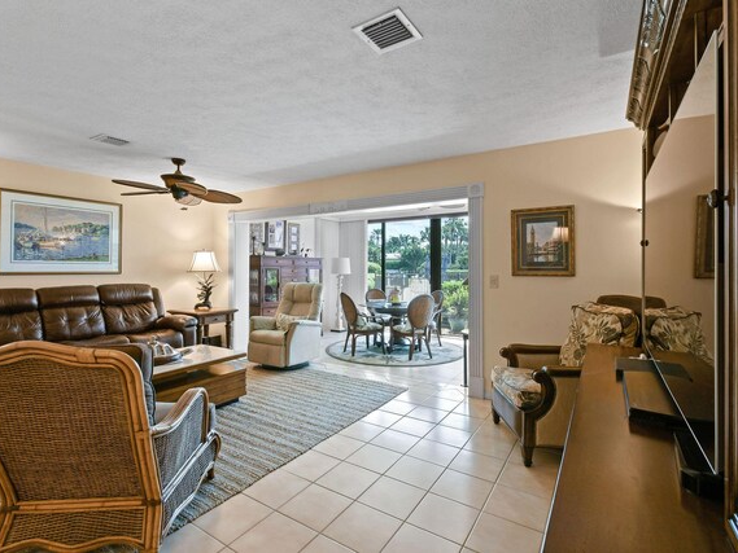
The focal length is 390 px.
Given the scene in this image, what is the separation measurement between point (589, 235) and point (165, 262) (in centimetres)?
539

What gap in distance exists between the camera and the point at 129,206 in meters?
5.13

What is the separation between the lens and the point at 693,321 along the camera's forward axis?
1.03m

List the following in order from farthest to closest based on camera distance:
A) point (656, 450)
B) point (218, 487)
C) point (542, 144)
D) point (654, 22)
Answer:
point (542, 144) → point (218, 487) → point (654, 22) → point (656, 450)

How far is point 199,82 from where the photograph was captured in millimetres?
2447

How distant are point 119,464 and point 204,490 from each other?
822 millimetres

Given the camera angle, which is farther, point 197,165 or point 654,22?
point 197,165

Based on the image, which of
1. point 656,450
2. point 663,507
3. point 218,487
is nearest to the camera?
point 663,507

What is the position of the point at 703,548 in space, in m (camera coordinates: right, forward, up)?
(0.50, 0.59, -0.40)

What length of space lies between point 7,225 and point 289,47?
4.16 meters

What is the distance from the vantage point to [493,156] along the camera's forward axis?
386cm

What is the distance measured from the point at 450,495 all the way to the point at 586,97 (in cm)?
276

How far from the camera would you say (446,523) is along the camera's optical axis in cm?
196

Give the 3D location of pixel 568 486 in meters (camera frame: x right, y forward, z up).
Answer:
(0.39, 0.76, -0.41)

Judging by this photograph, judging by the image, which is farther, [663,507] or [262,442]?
[262,442]

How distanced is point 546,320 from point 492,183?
1.43 meters

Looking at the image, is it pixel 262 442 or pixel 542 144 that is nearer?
pixel 262 442

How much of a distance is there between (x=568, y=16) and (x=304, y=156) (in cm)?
272

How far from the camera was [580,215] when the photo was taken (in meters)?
3.49

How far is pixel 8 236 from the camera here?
13.6 ft

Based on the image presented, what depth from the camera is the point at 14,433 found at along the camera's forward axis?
4.72 feet

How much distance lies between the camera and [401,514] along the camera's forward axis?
6.64ft

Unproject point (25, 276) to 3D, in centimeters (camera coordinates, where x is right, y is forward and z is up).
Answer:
(-392, 430, 0)
